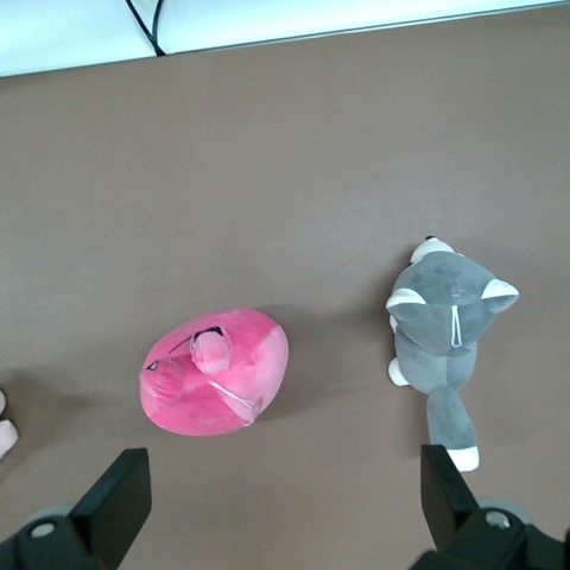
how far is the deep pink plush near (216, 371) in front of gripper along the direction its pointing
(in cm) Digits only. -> 30.2
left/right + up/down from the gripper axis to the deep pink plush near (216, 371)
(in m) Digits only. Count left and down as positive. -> (0.088, 0.062)
